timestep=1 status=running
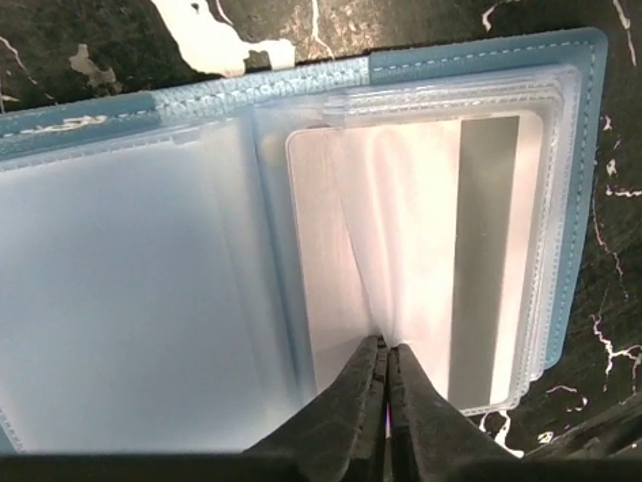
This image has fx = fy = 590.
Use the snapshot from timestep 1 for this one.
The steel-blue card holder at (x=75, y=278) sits 7.2 cm from the gripper's fingertips.
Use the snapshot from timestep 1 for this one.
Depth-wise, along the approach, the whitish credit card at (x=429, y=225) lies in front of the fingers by 1.6 cm.
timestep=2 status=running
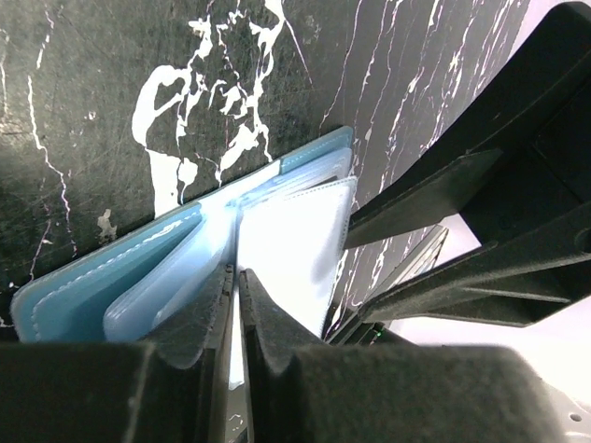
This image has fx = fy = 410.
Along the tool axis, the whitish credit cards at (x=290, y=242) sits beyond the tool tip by 1.4 cm.
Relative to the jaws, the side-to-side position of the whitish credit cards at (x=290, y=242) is 2.2 cm right.
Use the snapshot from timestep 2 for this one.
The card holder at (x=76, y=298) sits 6.3 cm from the gripper's fingertips.
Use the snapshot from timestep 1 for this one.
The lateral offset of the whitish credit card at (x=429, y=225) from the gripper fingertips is 1.0 cm right.
